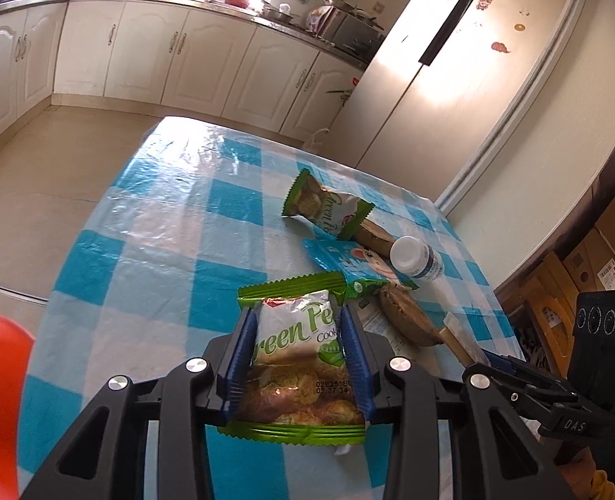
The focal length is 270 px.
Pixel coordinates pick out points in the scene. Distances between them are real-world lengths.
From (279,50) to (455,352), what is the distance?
1667 millimetres

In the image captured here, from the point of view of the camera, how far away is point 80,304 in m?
0.12

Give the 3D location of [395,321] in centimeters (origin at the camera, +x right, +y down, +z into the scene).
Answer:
(7.3, 6.0, 21.3)

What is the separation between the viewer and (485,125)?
573 millimetres

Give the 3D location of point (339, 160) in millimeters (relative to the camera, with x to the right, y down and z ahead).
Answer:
(158, -429, 1258)

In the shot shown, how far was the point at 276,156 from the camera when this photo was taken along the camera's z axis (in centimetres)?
36.9

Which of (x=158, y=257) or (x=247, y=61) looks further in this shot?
(x=247, y=61)

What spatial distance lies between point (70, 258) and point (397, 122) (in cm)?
105.3

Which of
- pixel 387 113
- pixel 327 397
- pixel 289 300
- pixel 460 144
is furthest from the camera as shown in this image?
pixel 387 113

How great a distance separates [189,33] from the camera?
1032mm

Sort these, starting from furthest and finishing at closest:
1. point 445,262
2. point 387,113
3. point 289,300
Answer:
point 387,113 → point 445,262 → point 289,300

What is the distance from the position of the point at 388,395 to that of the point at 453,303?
1.012 ft

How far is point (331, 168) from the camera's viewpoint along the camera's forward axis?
0.43 m

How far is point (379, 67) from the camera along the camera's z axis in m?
1.04

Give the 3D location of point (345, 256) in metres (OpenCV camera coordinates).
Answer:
(0.036, 0.006, 0.253)

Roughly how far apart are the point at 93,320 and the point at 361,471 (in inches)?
7.40

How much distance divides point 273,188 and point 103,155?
120.6 centimetres

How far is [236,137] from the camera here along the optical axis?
14.13 inches

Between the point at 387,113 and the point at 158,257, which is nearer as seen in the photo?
the point at 158,257

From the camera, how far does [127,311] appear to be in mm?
135

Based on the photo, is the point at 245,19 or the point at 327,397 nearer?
the point at 327,397

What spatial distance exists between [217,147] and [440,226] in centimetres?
43.2

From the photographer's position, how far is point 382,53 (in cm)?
102.7
